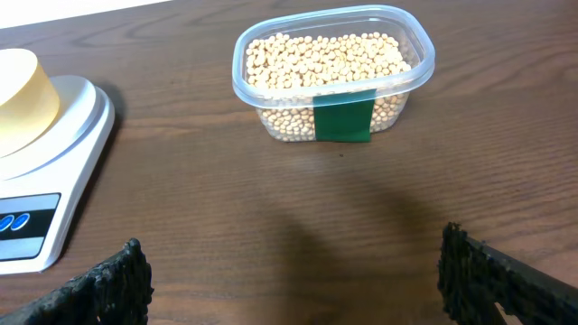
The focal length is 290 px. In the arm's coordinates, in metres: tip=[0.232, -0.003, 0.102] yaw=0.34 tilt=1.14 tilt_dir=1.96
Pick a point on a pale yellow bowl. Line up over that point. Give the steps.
Pale yellow bowl: pixel (19, 86)
Spot straight below the gripper: below the image
Offset right in the image ~ -0.228 m
Offset up in the image ~ 0.170 m
Image right, in the arm's axes = (cos(yaw), sin(yaw)) = (cos(0.34), sin(0.34)) = (0.943, 0.333)
Image up, in the arm's axes = (-sin(yaw), cos(yaw)) = (-0.333, 0.943)
Move = offset right * image right + offset up * image up = -0.228 * (0.943, 0.333) + 0.170 * (-0.333, 0.943) = (-0.272, 0.084) m
Goal = tip + move = (0.232, -0.003) + (-0.272, 0.084) = (-0.040, 0.081) m
Distance to move = sqrt((-0.272)**2 + 0.084**2) = 0.285 m
Lined up before moving (within 0.02 m)? 0.285 >= 0.02, so no
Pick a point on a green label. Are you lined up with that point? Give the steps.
Green label: pixel (343, 119)
Spot straight below the gripper: below the image
Offset right in the image ~ 0.038 m
Offset up in the image ~ 0.144 m
Image right, in the arm's axes = (cos(yaw), sin(yaw)) = (cos(0.34), sin(0.34)) = (0.943, 0.333)
Image up, in the arm's axes = (-sin(yaw), cos(yaw)) = (-0.333, 0.943)
Move = offset right * image right + offset up * image up = 0.038 * (0.943, 0.333) + 0.144 * (-0.333, 0.943) = (-0.012, 0.148) m
Goal = tip + move = (0.232, -0.003) + (-0.012, 0.148) = (0.220, 0.145) m
Distance to move = sqrt((-0.012)**2 + 0.148**2) = 0.148 m
Lined up (within 0.02 m)? 0.148 >= 0.02, so no
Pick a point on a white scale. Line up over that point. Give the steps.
White scale: pixel (80, 122)
Spot straight below the gripper: below the image
Offset right in the image ~ -0.209 m
Offset up in the image ~ 0.176 m
Image right, in the arm's axes = (cos(yaw), sin(yaw)) = (cos(0.34), sin(0.34)) = (0.943, 0.333)
Image up, in the arm's axes = (-sin(yaw), cos(yaw)) = (-0.333, 0.943)
Move = offset right * image right + offset up * image up = -0.209 * (0.943, 0.333) + 0.176 * (-0.333, 0.943) = (-0.256, 0.096) m
Goal = tip + move = (0.232, -0.003) + (-0.256, 0.096) = (-0.024, 0.093) m
Distance to move = sqrt((-0.256)**2 + 0.096**2) = 0.273 m
Lined up before moving (within 0.02 m)? 0.273 >= 0.02, so no
